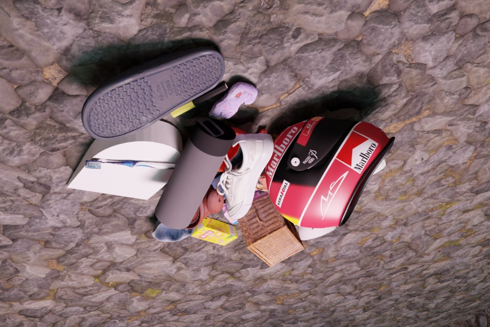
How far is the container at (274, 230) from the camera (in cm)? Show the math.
Edge pixels: (255, 197), (300, 251)
Actual size parallel to the image plane: about 18.8 cm
Apparent size = sqrt((300 - 255)^2 + (251 - 197)^2) = 70 px
Focal length: about 460 px
Depth = focal length * actual size / apparent size = 460 * 18.8 / 70 = 123.5 cm
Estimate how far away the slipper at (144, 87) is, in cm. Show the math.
Edge pixels: (83, 125), (222, 56)
Actual size parallel to the image plane: about 27.5 cm
Apparent size = sqrt((222 - 83)^2 + (125 - 56)^2) = 155 px
Depth = focal length * actual size / apparent size = 460 * 27.5 / 155 = 81.6 cm
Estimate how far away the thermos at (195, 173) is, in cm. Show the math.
Edge pixels: (219, 121), (167, 226)
Actual size parallel to the image plane: about 24.2 cm
Apparent size = sqrt((219 - 167)^2 + (226 - 121)^2) = 117 px
Depth = focal length * actual size / apparent size = 460 * 24.2 / 117 = 95.1 cm
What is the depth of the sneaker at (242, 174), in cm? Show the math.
Edge pixels: (265, 133), (229, 221)
Actual size parallel to the image plane: about 20.8 cm
Apparent size = sqrt((265 - 229)^2 + (221 - 133)^2) = 95 px
Depth = focal length * actual size / apparent size = 460 * 20.8 / 95 = 100.7 cm
